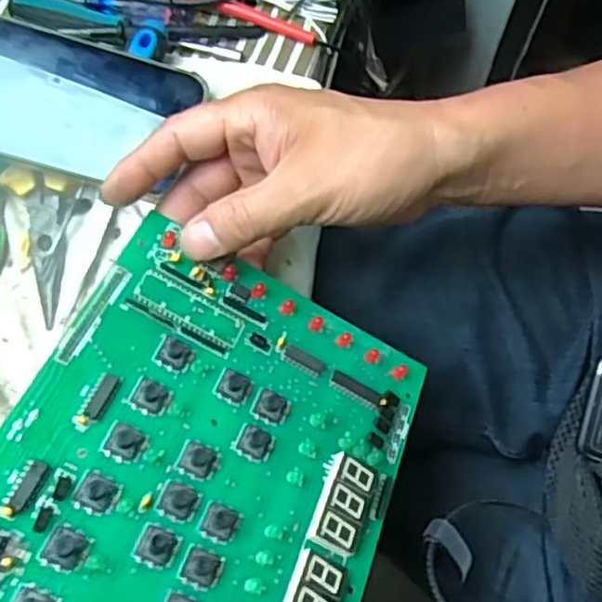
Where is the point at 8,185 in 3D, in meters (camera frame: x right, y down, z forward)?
(-0.160, -0.064, 0.382)

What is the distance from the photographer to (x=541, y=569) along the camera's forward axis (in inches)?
16.72

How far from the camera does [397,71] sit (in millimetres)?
889

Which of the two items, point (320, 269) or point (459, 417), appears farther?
point (459, 417)

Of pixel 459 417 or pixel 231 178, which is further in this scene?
pixel 459 417

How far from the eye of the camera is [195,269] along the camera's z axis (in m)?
0.322

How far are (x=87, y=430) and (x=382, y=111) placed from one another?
0.591 ft

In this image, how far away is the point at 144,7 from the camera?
16.77 inches

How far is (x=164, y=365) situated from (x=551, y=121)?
0.685ft

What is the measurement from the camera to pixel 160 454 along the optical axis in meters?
0.287

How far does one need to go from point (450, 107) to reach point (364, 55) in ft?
0.847

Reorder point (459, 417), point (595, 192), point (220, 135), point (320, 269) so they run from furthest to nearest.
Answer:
point (459, 417)
point (320, 269)
point (595, 192)
point (220, 135)

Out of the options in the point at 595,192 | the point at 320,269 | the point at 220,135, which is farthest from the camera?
the point at 320,269

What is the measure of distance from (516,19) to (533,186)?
23.60 inches

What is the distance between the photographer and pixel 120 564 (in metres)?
0.266

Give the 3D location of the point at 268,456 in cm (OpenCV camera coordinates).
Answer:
(-1.4, 6.7, 30.3)

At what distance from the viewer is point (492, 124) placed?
304mm

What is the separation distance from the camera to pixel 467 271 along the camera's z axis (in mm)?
424

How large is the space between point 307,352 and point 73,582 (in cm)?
13.4

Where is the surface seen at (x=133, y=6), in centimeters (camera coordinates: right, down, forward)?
(-10.6, -18.6, 42.8)

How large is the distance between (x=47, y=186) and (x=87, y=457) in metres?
0.171

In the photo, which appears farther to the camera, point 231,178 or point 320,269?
point 320,269

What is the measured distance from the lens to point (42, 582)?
0.254 m
